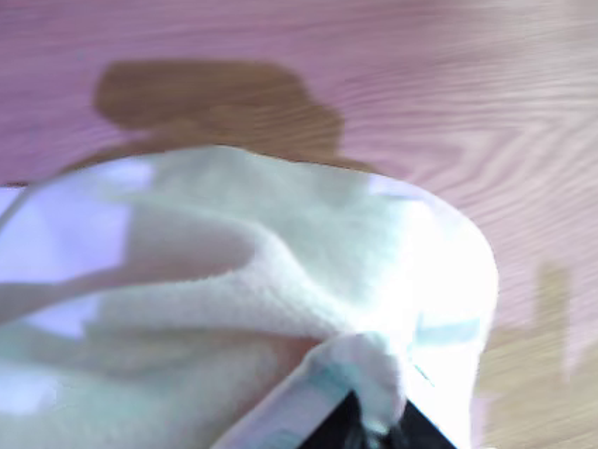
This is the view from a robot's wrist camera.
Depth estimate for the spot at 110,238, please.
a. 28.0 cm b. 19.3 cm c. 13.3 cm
a
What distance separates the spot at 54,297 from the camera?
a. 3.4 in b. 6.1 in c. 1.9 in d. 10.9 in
d
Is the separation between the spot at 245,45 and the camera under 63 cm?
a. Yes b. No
a
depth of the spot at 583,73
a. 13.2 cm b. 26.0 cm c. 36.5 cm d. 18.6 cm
c
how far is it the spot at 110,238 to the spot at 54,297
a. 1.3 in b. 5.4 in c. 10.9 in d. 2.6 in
a
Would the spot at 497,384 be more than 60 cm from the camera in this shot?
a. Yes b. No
b
